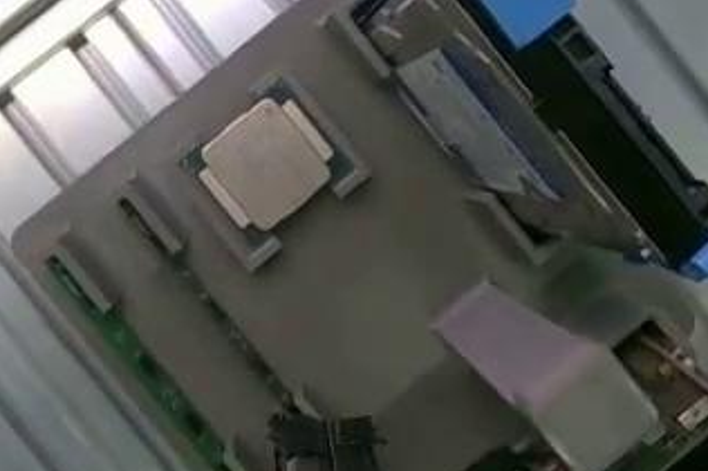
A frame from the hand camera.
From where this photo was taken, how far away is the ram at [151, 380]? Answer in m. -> 0.348m
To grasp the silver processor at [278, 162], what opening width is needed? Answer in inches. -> 1.9in
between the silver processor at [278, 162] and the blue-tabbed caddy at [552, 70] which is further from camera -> the silver processor
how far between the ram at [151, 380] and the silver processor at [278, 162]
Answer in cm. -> 10.0cm
